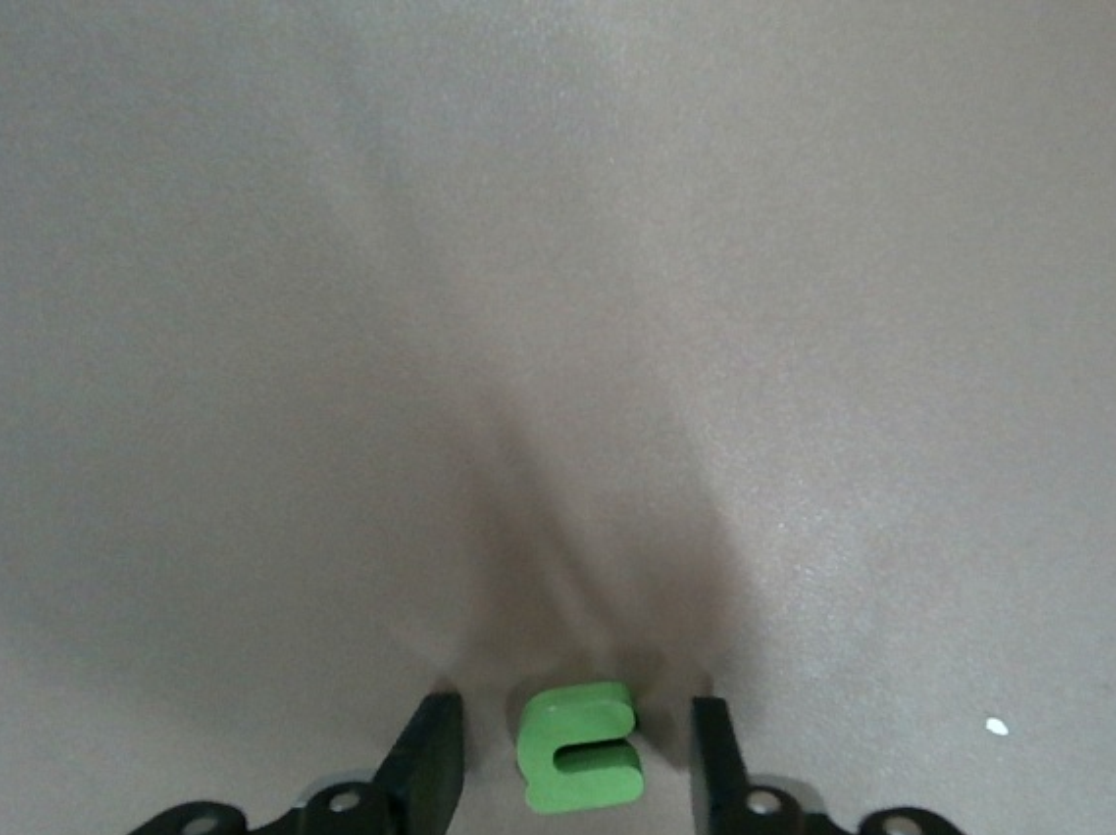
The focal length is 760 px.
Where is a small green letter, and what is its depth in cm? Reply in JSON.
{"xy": [579, 763], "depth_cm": 15.0}
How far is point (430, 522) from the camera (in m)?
0.14
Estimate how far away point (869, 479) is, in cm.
14.6
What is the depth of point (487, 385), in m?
0.14
